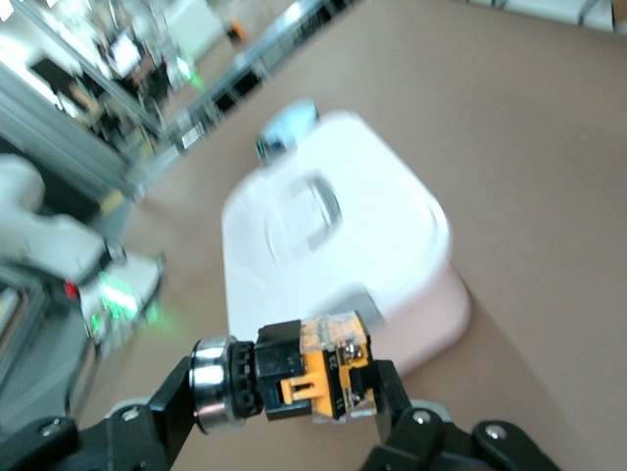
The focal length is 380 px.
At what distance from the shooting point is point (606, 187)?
0.399 meters

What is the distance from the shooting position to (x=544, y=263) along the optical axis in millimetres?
390

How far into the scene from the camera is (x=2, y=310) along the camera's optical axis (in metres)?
1.451

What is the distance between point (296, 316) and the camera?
0.338 m

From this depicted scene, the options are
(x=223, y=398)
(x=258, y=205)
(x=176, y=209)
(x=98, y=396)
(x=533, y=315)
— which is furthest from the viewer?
(x=176, y=209)

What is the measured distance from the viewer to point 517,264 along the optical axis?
407mm

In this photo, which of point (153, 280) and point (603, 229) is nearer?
point (603, 229)

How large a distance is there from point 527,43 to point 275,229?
1.750ft

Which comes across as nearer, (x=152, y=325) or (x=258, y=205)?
(x=258, y=205)

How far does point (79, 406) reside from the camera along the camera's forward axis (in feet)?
2.606

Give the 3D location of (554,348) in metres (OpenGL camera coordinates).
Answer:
(0.215, -0.101, -0.339)

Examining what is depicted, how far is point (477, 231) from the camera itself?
18.32 inches

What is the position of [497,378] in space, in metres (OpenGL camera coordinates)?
(0.170, -0.133, -0.354)

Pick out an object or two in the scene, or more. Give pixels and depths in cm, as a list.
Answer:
- orange switch (295, 382): 13.0 cm
- white box (333, 236): 37.3 cm

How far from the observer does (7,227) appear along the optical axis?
678 millimetres

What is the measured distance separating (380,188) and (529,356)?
0.685 feet

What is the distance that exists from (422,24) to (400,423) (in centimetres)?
99.0

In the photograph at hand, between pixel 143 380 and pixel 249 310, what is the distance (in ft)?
1.510
